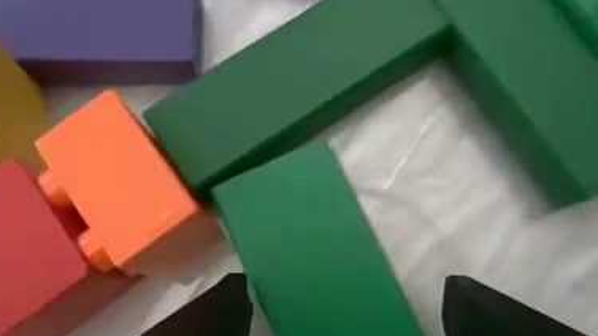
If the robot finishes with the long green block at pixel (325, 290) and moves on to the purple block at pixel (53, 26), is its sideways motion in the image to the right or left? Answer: Left.
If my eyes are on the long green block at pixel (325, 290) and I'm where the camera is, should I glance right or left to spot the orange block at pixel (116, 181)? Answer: Left.
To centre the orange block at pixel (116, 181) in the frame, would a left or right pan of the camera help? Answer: Left.
